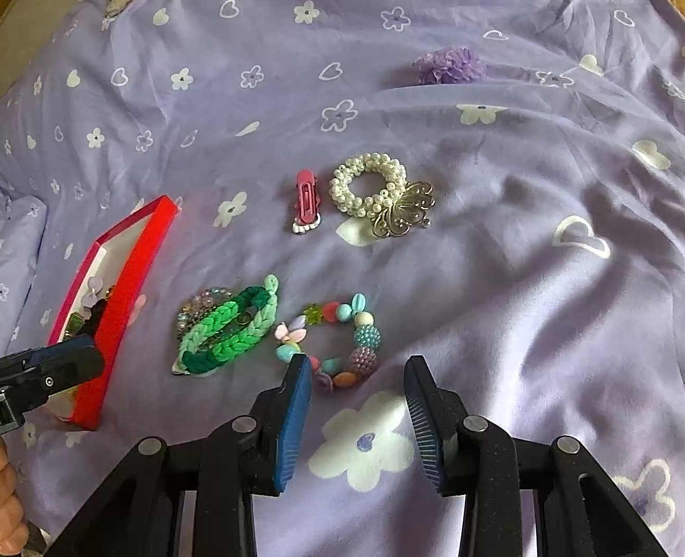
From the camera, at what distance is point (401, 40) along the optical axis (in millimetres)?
363

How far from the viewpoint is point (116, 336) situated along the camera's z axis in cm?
25.5

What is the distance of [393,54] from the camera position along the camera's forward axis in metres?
0.356

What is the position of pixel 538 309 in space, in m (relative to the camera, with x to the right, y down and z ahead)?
(0.084, 0.014, 0.121)

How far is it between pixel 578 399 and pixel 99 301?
42.8cm

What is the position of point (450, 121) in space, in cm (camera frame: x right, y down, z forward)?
(8.9, -13.0, 23.5)

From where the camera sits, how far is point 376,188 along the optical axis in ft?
0.745

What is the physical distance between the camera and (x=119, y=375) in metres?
0.227

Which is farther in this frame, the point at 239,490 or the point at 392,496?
the point at 392,496

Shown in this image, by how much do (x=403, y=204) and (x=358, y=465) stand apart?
0.161m

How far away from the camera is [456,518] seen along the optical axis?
89 mm

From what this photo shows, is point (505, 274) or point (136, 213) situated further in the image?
point (136, 213)

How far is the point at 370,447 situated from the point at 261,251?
172mm

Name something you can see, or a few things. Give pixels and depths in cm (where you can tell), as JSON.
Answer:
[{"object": "beaded bracelet", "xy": [341, 335]}, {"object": "pink clip", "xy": [306, 201], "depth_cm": 24.2}, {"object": "bed", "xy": [530, 245], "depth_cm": 15.2}, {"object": "purple flower", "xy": [446, 64], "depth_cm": 26.5}]

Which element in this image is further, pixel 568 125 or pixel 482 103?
pixel 482 103

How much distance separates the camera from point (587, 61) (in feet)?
0.895

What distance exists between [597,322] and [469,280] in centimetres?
6.9

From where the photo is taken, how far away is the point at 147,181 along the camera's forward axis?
0.466 meters
